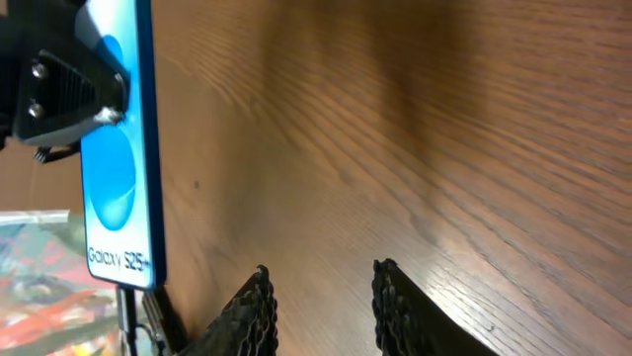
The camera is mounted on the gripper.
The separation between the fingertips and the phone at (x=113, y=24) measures 16 centimetres.
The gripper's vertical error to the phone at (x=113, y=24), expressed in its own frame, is 7 centimetres up.
